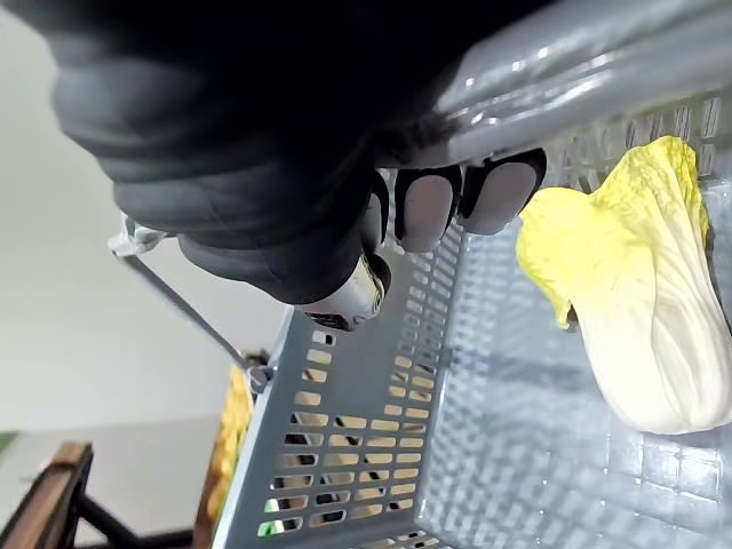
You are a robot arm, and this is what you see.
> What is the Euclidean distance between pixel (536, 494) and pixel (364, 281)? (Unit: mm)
248
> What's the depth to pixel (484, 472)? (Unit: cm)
29
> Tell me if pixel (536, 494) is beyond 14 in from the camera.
Nope
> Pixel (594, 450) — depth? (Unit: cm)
24
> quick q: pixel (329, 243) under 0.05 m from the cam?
Nope
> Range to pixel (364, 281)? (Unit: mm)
109
